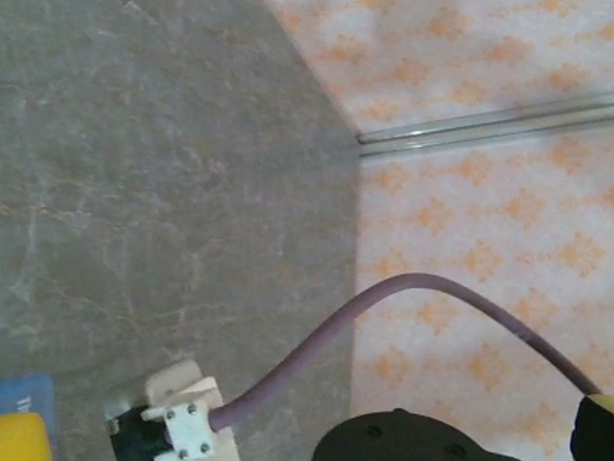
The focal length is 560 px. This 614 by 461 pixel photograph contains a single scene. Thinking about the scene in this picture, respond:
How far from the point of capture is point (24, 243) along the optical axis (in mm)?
285

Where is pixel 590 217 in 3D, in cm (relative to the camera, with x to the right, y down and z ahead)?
(36.5, -1.7, 72.3)

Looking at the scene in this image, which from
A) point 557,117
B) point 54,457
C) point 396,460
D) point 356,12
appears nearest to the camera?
point 396,460

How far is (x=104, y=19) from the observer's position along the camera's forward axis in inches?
13.90

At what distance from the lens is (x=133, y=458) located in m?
0.207

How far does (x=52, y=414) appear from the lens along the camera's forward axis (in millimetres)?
273

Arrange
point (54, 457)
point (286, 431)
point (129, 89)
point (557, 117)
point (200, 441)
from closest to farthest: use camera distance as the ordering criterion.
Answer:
point (200, 441) < point (54, 457) < point (129, 89) < point (286, 431) < point (557, 117)

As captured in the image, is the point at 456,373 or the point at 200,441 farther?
the point at 456,373

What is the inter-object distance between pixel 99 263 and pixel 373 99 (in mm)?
552

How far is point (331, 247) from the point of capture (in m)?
0.688

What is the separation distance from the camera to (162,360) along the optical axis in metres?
0.377

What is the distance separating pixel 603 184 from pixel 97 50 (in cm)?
64.7

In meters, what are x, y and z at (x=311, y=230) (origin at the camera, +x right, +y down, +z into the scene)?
(0.006, 0.000, 0.635)

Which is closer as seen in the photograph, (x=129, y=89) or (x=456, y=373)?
(x=129, y=89)

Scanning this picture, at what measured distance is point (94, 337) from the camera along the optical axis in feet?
1.061

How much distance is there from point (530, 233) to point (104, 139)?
23.02 inches

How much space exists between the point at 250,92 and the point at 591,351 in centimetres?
49.9

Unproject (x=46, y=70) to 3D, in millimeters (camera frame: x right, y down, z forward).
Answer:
(-145, -89, 307)

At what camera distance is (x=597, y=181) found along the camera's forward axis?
73.4 centimetres

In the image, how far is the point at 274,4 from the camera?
0.620 meters

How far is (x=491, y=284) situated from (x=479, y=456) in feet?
1.949

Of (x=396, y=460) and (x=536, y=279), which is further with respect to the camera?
(x=536, y=279)

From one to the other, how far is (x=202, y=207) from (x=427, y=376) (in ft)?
1.420
